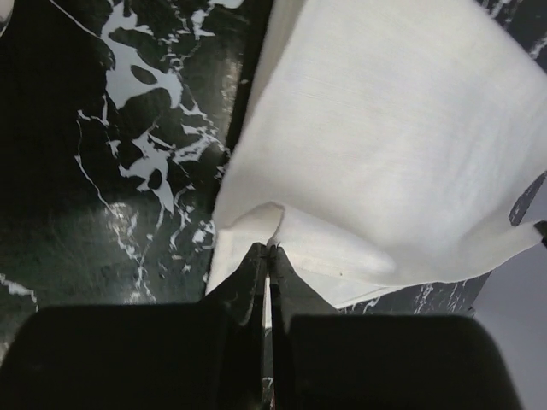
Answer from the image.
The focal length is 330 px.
Looking through the camera, the cloth seen at (376,154) is about 0.226 metres away.
The estimated distance from the cloth seen at (376,154) to the point at (99,282) is 0.181 metres.
Of the point at (149,159) and the point at (505,311), nearest the camera position is the point at (149,159).
Of the point at (406,295) and the point at (311,30), the one in front from the camera's view is the point at (311,30).
Seen from the camera, the point at (99,282) lies at a depth of 0.152 metres.
From the look of it, the point at (373,332) is 0.033 metres from the camera.
The point at (235,62) sits 0.139 metres from the camera.
